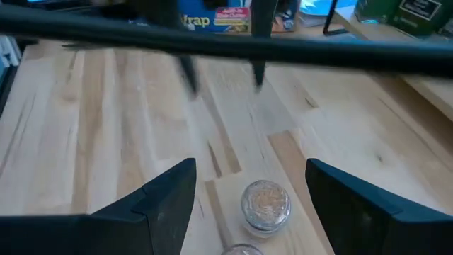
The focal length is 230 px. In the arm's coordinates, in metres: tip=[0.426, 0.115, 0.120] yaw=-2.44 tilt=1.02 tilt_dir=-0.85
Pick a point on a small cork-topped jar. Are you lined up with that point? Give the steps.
Small cork-topped jar: at (265, 201)
Going straight down, the gripper lands at: (244, 236)
Error right in the picture ≈ 0.020 m
Error up in the picture ≈ 0.029 m
Picture right, in the arm's axes = (cos(yaw), sin(yaw)) = (cos(-2.44), sin(-2.44)) = (-0.764, -0.645)
Picture up, in the arm's axes = (-sin(yaw), cos(yaw)) = (0.645, -0.764)
Move = error right · picture right + error up · picture up = 0.020 · (-0.764, -0.645) + 0.029 · (0.645, -0.764) = (0.003, -0.035) m
Goal = tip + move = (0.426, 0.115) + (0.003, -0.035) = (0.429, 0.080) m
Length of the move = √(0.003² + (-0.035)²) = 0.035 m
Lined up (within 0.02 m)? 0.035 ≥ 0.02, so no
